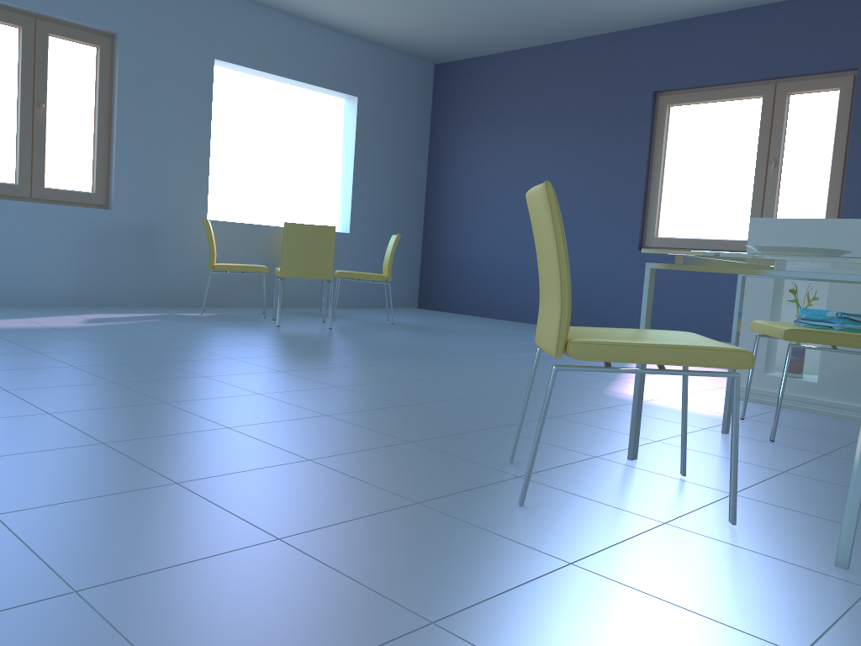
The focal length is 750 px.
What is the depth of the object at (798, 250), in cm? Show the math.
Opposite edges: (748, 248), (849, 252)
Actual size ~ 25.4 cm
Apparent size = sqrt((849 - 748)**2 + (252 - 248)**2) = 101 px
Depth = focal length * actual size / apparent size = 750 * 25.4 / 101 = 188.6 cm
